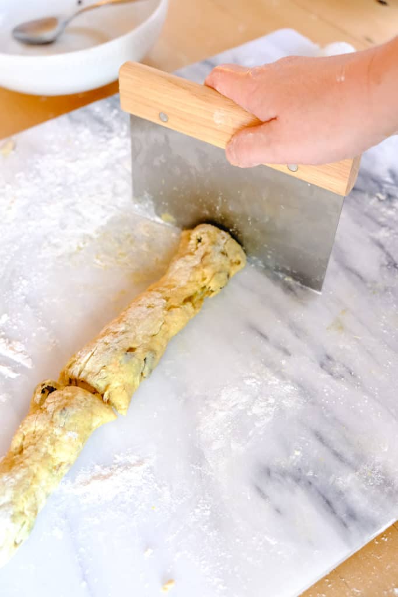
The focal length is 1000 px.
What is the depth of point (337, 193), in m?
0.548
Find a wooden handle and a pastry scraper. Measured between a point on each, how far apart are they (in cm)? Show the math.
Wooden handle: at (210, 119), depth ≈ 56.4 cm
Pastry scraper: at (221, 188), depth ≈ 59.5 cm
Offset in the image plane ≈ 3.6 cm
Depth offset = 59.5 - 56.4 = 3.1 cm
Straight-line distance = √(offset in the image plane² + depth offset²) = √(3.6² + 3.1²) = 4.8 cm
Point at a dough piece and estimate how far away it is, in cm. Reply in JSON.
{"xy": [154, 317], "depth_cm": 55.7}
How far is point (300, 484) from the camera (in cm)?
52.2
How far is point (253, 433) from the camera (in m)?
0.538
